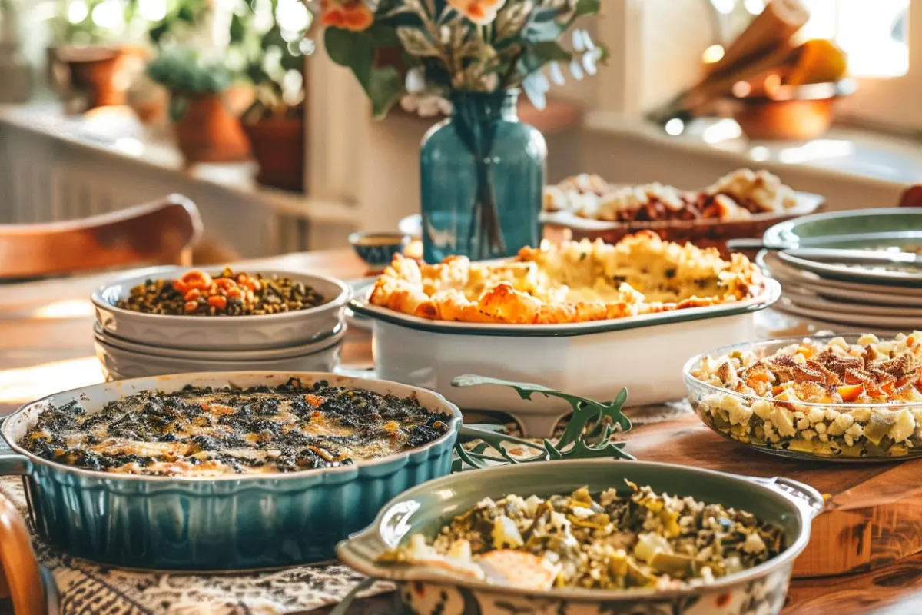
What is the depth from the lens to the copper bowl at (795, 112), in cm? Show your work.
Edge pixels: (735, 90), (855, 90)
Physical size across the view ≈ 15.8 cm
Size in the image = 855 - 735 = 120 px
Focal length ≈ 2220 px
Depth = focal length × physical size / size in the image = 2220 × 15.8 / 120 = 292.3 cm
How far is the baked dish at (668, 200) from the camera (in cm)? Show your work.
Edge pixels: (543, 200), (794, 192)
Physical size across the view ≈ 25.9 cm
Size in the image = √((794 - 543)² + (200 - 192)²) = 251 px
Depth = focal length × physical size / size in the image = 2220 × 25.9 / 251 = 229.1 cm
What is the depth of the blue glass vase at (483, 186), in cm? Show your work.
Edge pixels: (483, 92), (483, 259)
Physical size across the view ≈ 15.9 cm
Size in the image = 259 - 92 = 167 px
Depth = focal length × physical size / size in the image = 2220 × 15.9 / 167 = 211.4 cm
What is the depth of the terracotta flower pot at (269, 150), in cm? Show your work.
Edge pixels: (283, 117), (283, 190)
Physical size across the view ≈ 11.8 cm
Size in the image = 190 - 117 = 73 px
Depth = focal length × physical size / size in the image = 2220 × 11.8 / 73 = 358.8 cm
